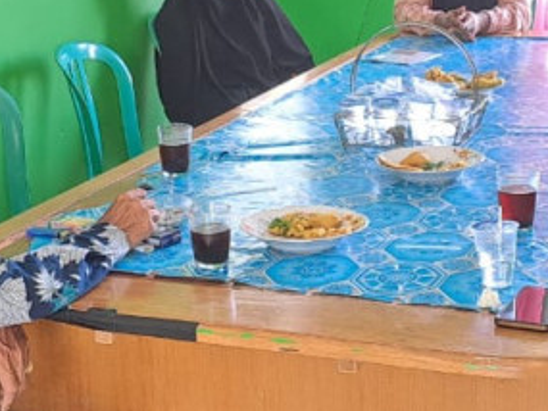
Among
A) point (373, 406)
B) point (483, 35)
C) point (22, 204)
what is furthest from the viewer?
point (483, 35)

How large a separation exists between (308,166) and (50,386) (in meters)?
0.74

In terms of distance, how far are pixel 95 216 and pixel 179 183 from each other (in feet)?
0.78

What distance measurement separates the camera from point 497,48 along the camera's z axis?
367 cm

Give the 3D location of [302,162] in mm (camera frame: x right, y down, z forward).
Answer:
(58, -87, 2475)

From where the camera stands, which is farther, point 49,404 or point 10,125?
point 10,125

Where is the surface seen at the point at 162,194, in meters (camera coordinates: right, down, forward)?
(-0.21, -0.02, 2.27)

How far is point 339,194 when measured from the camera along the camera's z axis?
2226 mm

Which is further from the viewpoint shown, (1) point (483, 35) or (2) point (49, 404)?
(1) point (483, 35)

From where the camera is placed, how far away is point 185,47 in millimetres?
4004

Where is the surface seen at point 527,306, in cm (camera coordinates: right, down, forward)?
(33, 13, 162)

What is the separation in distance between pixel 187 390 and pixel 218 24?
92.7 inches

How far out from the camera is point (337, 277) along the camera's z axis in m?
1.79

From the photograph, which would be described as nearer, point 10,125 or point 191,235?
point 191,235

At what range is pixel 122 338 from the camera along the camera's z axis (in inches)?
73.9

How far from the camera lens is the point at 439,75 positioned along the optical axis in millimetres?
3167

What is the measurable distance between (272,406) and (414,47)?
2104 mm

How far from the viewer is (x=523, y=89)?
10.1ft

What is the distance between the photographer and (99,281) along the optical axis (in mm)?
1801

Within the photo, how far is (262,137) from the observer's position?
8.84 ft

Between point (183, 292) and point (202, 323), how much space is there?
0.41 feet

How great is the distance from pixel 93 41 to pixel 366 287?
2.47 m

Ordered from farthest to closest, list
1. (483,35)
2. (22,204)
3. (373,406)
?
(483,35) > (22,204) > (373,406)
